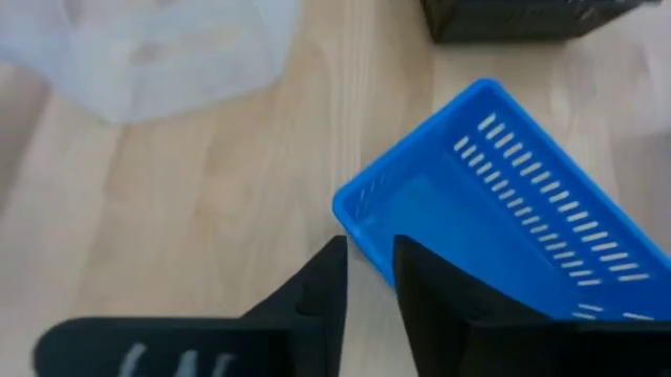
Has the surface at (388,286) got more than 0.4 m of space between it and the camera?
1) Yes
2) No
2) No
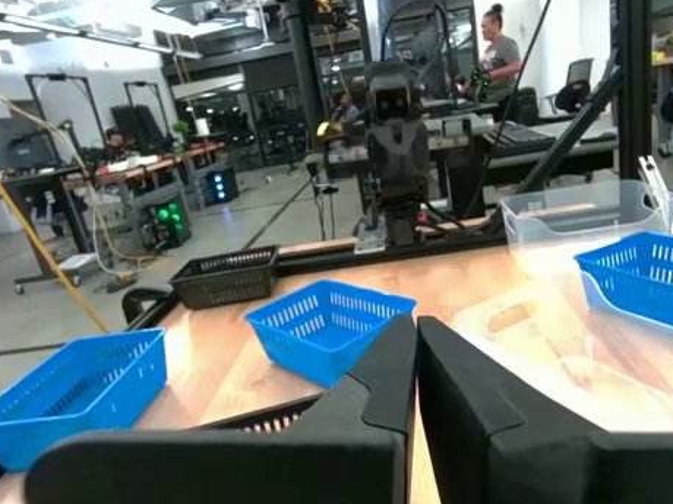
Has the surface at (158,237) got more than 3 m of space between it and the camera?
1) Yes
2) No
1) Yes
